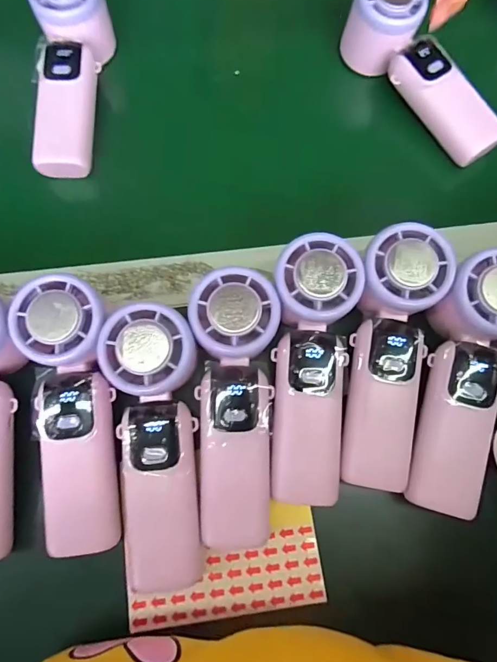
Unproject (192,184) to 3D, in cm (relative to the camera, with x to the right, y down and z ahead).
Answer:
(-5.9, -15.4, 43.9)

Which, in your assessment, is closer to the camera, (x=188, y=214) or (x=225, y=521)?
(x=225, y=521)

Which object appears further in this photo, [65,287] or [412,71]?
[412,71]

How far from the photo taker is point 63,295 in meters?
0.249

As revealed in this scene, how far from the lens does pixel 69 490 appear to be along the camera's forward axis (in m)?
0.251

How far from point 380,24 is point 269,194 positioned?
18.4cm

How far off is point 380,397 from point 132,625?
8.18 inches

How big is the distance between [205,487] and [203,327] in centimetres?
9.6

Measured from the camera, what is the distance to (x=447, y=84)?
336 millimetres

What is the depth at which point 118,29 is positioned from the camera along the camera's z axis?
1.313 ft

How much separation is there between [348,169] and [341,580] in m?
0.396

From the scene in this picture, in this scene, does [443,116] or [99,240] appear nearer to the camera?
[443,116]

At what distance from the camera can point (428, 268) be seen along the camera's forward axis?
25.8cm

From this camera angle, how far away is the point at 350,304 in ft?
0.845

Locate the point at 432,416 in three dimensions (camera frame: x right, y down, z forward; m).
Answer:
(0.118, 0.055, 0.269)

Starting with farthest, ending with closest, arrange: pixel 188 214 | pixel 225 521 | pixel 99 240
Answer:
pixel 188 214
pixel 99 240
pixel 225 521

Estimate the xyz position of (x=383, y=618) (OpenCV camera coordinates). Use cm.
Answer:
(9.3, 19.8, 28.8)

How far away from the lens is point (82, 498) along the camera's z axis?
0.254 m

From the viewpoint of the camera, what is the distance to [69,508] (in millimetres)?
250

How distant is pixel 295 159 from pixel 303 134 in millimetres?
26

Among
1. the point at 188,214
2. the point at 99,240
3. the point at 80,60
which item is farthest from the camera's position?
the point at 188,214

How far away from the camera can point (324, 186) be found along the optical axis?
475mm

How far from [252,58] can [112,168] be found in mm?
192
